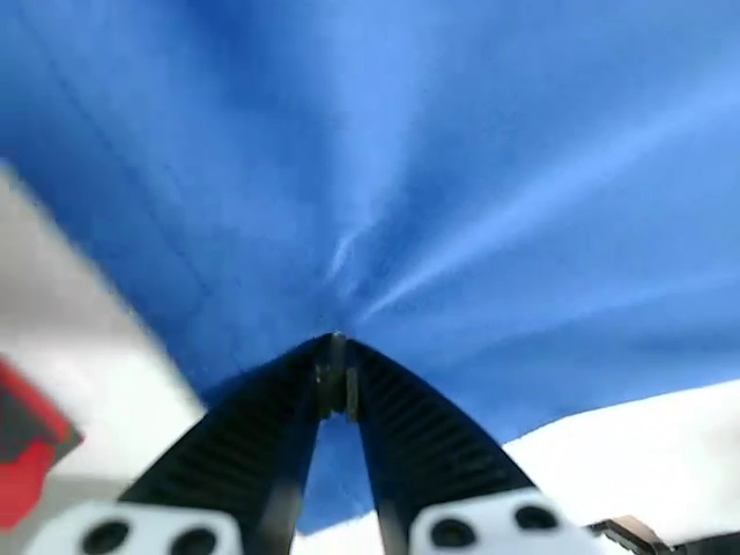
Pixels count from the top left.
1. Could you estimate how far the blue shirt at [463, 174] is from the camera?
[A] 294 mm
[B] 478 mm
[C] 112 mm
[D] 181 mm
C
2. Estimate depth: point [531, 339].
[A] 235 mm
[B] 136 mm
B
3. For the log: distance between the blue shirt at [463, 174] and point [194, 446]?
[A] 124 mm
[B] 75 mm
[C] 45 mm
B
